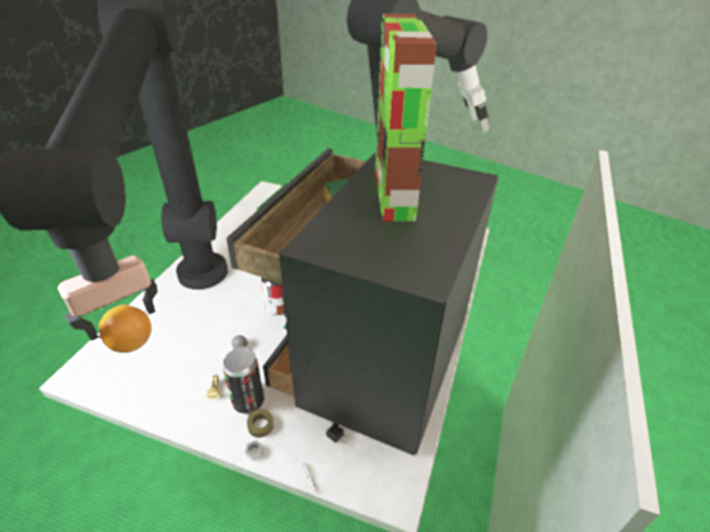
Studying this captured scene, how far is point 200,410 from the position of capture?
0.985m

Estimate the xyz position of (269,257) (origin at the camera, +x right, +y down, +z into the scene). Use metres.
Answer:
(-0.143, -0.013, 0.772)

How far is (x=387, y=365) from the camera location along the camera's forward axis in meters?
0.785

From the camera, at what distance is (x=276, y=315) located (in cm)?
119.5

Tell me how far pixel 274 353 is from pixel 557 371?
68.7cm

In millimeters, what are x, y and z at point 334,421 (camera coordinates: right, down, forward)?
(-43, 322, 965)

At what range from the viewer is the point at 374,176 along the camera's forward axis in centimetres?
93.6

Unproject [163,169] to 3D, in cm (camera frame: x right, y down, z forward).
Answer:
(-44.2, -22.1, 107.0)

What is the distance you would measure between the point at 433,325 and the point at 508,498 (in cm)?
100.5

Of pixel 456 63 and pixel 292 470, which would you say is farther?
pixel 456 63

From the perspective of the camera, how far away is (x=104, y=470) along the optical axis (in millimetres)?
1791

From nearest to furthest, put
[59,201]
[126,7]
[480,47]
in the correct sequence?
[59,201] < [126,7] < [480,47]

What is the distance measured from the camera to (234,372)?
2.927 feet

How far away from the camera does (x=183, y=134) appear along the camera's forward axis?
104.1 cm

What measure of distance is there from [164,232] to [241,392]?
47.9 cm

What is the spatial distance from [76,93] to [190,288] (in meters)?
0.658

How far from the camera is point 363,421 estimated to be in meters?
0.919

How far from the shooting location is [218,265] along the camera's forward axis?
4.271ft

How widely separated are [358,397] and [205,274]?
61.5 centimetres

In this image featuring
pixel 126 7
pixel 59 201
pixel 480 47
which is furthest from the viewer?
pixel 480 47

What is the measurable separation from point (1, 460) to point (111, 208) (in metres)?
1.788

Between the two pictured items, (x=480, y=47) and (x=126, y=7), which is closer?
(x=126, y=7)
